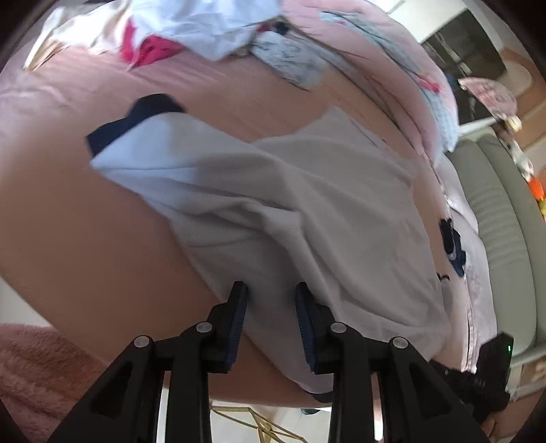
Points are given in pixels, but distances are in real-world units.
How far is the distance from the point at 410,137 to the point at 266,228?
81.1cm

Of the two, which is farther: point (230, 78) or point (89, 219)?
point (230, 78)

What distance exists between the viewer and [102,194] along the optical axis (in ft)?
0.38

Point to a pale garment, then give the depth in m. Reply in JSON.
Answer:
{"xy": [273, 204], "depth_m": 0.143}

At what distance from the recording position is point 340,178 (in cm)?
22.7

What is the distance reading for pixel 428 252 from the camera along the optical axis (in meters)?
0.29

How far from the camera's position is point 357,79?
1.841 ft

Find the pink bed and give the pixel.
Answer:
(85, 238)

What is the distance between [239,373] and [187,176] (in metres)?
0.14

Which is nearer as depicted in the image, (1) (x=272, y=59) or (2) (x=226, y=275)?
(2) (x=226, y=275)

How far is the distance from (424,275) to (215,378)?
31.2 cm

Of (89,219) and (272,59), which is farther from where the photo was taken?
(272,59)

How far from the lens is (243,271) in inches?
5.18

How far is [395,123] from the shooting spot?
0.61 m

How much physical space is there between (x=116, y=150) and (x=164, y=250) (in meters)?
0.08

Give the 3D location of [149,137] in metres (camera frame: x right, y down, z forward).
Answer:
(-0.086, -0.068, 0.120)

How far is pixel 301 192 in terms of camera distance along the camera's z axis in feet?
0.50

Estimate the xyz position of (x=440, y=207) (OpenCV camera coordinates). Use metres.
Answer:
(0.586, -0.089, 0.540)

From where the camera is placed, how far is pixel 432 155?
2.027 feet
